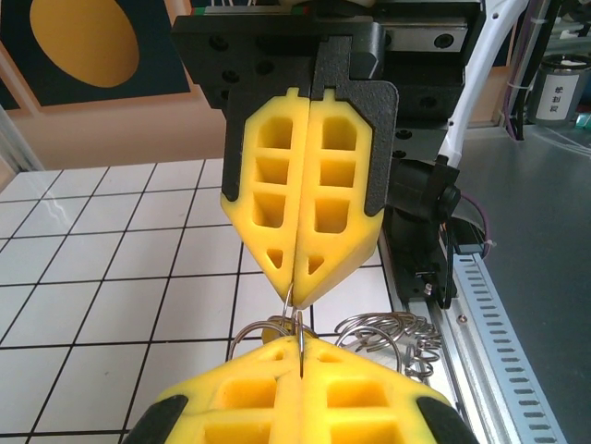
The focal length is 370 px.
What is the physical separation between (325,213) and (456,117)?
0.335m

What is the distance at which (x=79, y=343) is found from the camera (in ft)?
1.486

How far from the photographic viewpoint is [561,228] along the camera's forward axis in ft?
1.698

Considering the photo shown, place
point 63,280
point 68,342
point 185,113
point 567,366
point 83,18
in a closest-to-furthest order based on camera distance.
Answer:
1. point 567,366
2. point 68,342
3. point 63,280
4. point 83,18
5. point 185,113

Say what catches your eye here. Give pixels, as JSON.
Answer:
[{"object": "key", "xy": [268, 329]}]

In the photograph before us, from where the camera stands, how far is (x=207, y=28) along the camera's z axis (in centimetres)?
11.8

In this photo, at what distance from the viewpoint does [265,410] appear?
0.061 m

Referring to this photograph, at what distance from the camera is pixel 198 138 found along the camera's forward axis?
2.513ft

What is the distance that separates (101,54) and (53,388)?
1.835 feet

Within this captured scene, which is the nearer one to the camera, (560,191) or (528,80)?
(560,191)

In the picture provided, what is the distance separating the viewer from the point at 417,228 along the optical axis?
45.7 cm

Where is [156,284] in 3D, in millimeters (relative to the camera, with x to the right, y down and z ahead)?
(-192, 84, 511)

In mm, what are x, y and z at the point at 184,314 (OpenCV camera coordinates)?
(-142, 117, 471)

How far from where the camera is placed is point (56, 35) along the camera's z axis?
2.092 feet

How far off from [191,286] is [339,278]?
1.370 ft

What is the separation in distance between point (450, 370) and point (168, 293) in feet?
1.185

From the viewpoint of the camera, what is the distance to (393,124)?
0.349ft

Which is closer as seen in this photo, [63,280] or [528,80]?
[63,280]
